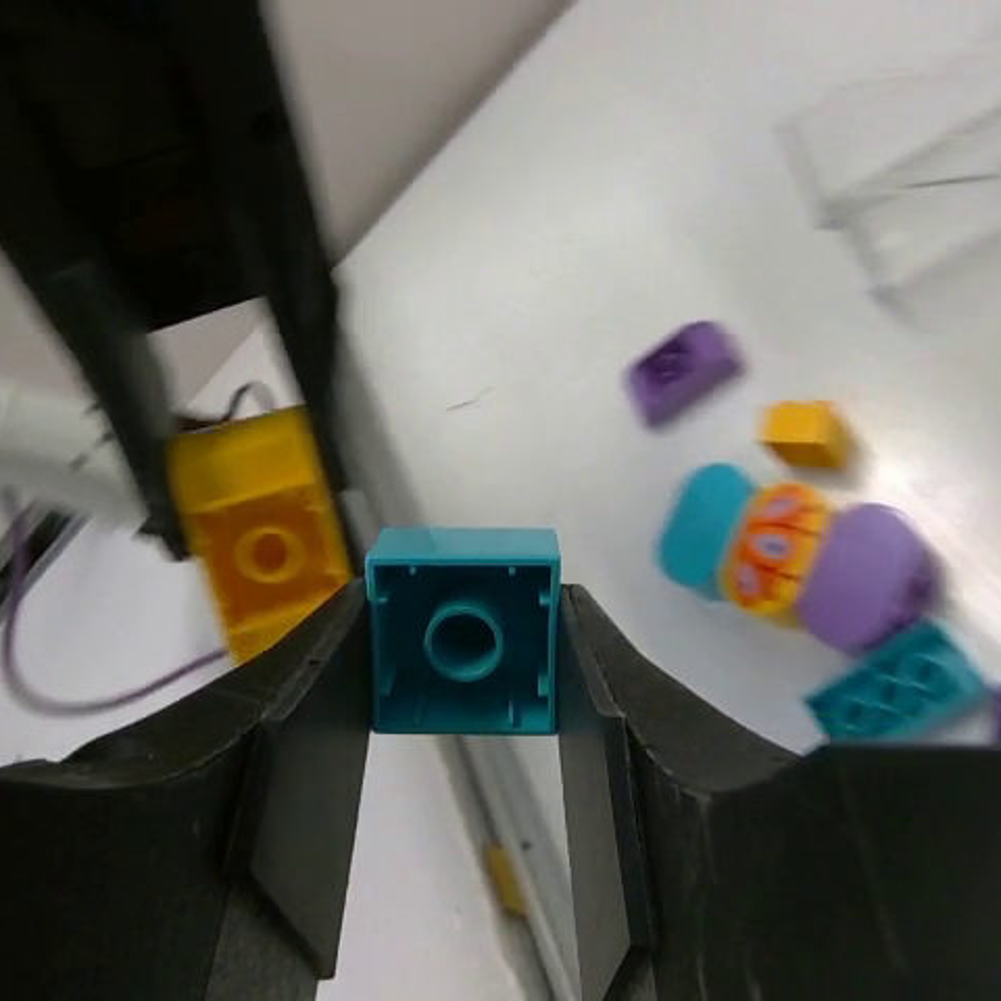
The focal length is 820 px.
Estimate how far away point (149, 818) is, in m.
0.052
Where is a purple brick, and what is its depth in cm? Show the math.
Position in the image: (685, 365)
Endpoints: (635, 399), (728, 339)
Size in the image = √((728 - 635)² + (399 - 339)²) = 111 px
Real size ≈ 5.9 cm
Depth = focal length × real size / size in the image = 820 × 5.9 / 111 = 43.6 cm
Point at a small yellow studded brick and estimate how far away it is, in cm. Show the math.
Position in the image: (806, 432)
Endpoints: (762, 434), (849, 434)
Size in the image = 849 - 762 = 87 px
Real size ≈ 4.0 cm
Depth = focal length × real size / size in the image = 820 × 4.0 / 87 = 37.7 cm
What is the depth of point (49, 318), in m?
0.174
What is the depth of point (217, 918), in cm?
6.8
